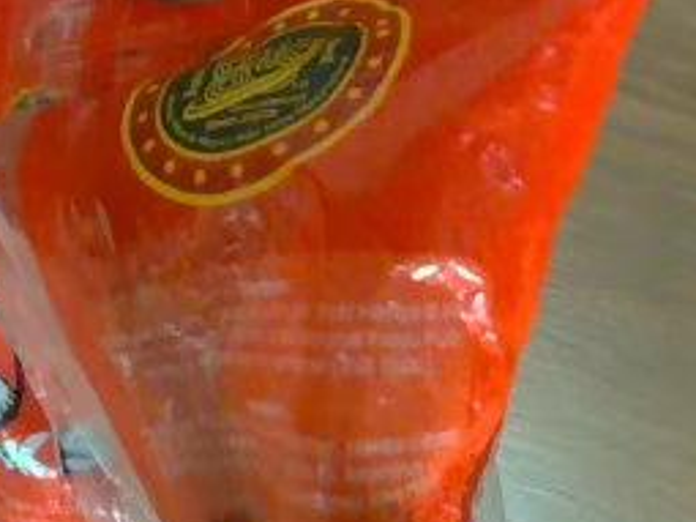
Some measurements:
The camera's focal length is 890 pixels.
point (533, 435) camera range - 194mm
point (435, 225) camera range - 77mm
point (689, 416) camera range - 205mm
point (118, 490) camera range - 93mm
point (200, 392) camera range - 78mm
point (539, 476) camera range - 197mm
